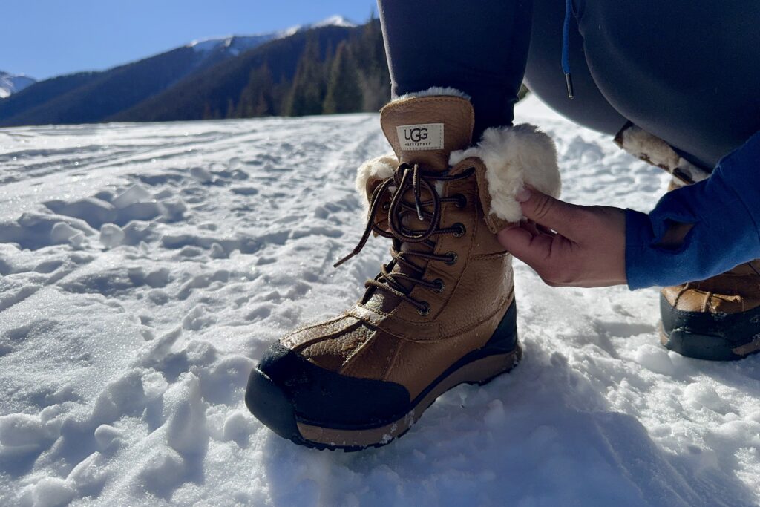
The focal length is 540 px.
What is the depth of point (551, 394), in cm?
49.0
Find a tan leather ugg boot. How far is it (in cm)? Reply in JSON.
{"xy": [418, 283], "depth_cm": 47.9}
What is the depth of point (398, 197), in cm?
47.5
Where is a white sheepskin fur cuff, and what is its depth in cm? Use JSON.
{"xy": [513, 166], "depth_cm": 45.7}
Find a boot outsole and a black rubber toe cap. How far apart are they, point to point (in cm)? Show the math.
Boot outsole: pixel (393, 429), depth: about 43.9 cm
Black rubber toe cap: pixel (318, 396), depth: about 42.2 cm
Difference across the image: about 6.7 cm
Depth difference = 43.9 - 42.2 = 1.7 cm
Distance = sqrt(difference across the image^2 + depth difference^2) = sqrt(6.7^2 + 1.7^2) = 6.9 cm
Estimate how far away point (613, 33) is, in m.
0.47
